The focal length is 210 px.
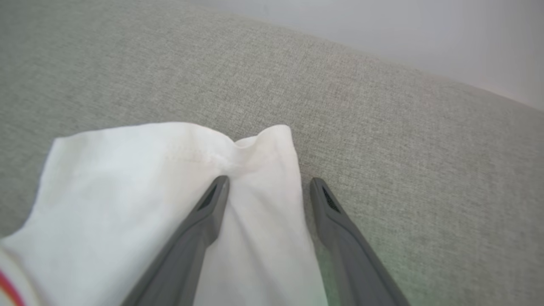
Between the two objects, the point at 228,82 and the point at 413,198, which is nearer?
the point at 413,198

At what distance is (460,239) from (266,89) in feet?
0.460

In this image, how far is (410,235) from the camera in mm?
107

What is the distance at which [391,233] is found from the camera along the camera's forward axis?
4.19 inches

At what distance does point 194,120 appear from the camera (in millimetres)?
122

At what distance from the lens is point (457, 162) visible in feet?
0.425

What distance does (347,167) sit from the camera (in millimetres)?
119

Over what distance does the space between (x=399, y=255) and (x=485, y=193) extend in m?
0.076

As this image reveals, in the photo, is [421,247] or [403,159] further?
[403,159]

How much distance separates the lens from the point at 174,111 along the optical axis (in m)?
0.124

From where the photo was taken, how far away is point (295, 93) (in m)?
0.139

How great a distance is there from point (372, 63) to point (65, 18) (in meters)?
0.244

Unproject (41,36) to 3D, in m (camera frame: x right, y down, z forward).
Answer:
(-0.169, -0.086, 0.145)

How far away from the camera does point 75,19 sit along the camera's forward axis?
0.156 m

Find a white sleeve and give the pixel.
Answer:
(148,178)

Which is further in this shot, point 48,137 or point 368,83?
point 368,83

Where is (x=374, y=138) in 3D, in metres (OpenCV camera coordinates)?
(0.065, -0.009, 0.130)

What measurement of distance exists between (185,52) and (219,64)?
26mm
